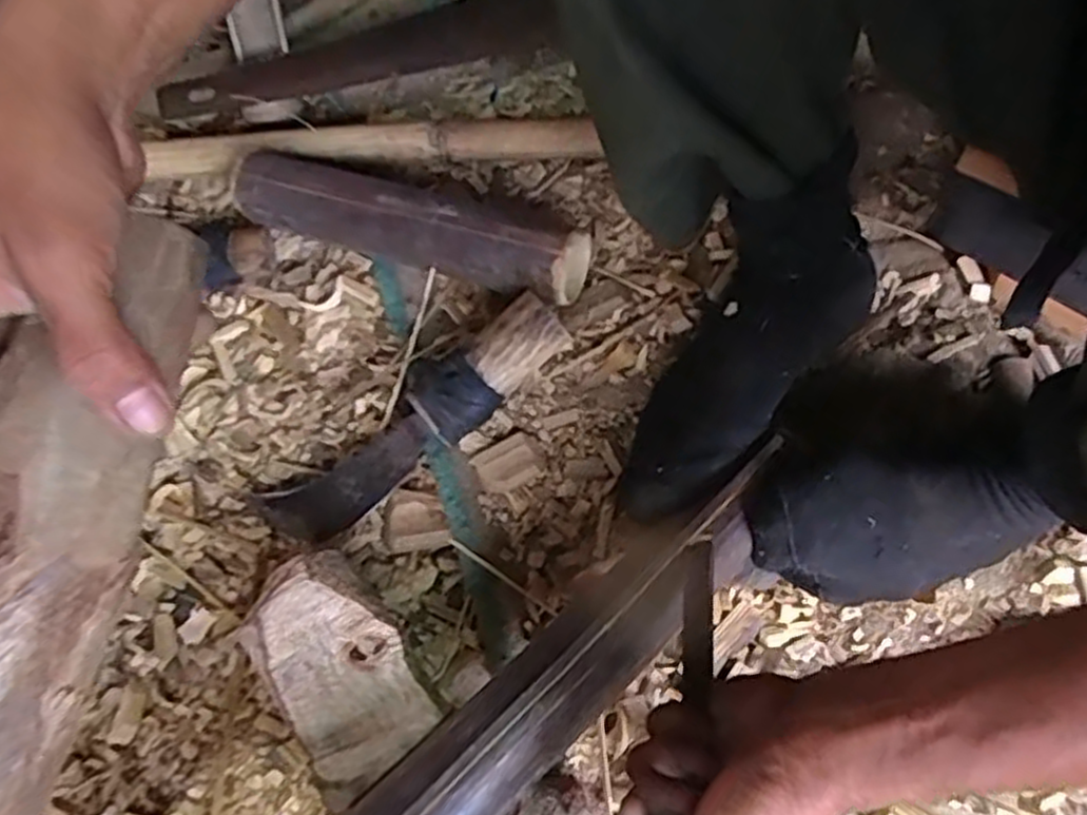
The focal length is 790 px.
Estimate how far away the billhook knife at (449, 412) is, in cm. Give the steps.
Opposite edges: (277, 530), (560, 310)
True size across the view ≈ 24.1 cm
Size in pixels = √((560 - 277)² + (530 - 310)²) = 358 px
Depth = focal length · true size / size in pixels = 790 · 24.1 / 358 = 53.2 cm
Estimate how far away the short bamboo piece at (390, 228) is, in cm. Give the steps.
Opposite edges: (235, 176), (591, 262)
True size across the view ≈ 26.7 cm
Size in pixels = √((591 - 235)² + (262 - 176)²) = 366 px
Depth = focal length · true size / size in pixels = 790 · 26.7 / 366 = 57.6 cm
